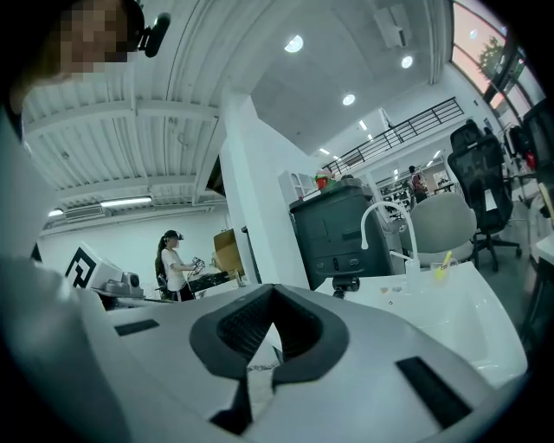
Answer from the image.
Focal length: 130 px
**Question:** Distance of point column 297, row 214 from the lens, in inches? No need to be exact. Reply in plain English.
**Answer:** Point column 297, row 214 is at a depth of 38 in.

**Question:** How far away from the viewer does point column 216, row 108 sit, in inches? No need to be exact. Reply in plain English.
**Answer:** Looking through the camera, point column 216, row 108 is about 55 in away.

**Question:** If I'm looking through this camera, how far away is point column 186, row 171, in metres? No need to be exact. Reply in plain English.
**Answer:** Seen from the camera, point column 186, row 171 lies at a depth of 2.57 m.

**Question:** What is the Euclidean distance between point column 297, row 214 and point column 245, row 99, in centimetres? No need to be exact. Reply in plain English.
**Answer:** Taking depth into account, point column 297, row 214 and point column 245, row 99 are 133 cm apart.

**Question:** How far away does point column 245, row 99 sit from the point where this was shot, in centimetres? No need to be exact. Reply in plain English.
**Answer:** Point column 245, row 99 appears at a camera distance of 109 cm.

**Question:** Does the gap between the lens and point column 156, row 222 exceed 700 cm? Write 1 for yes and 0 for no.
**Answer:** 0

